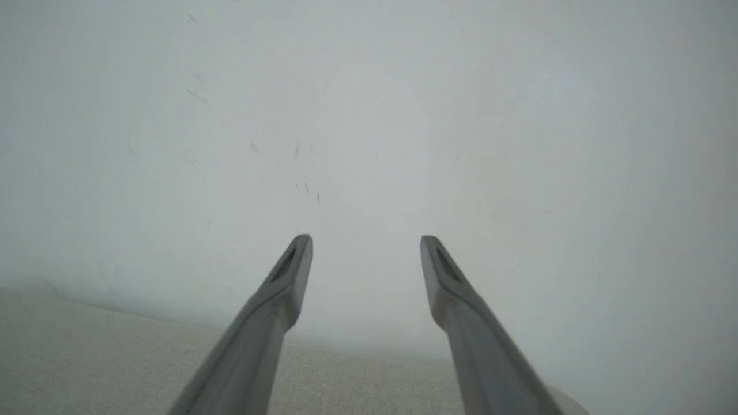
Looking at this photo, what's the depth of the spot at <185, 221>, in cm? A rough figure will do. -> ~43 cm
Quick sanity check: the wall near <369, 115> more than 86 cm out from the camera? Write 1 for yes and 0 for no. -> 0
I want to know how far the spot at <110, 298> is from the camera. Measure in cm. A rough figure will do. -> ~52 cm
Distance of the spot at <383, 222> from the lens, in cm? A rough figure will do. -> ~41 cm
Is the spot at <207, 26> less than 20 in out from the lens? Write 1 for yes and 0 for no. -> 1
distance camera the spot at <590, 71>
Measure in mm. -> ~327 mm
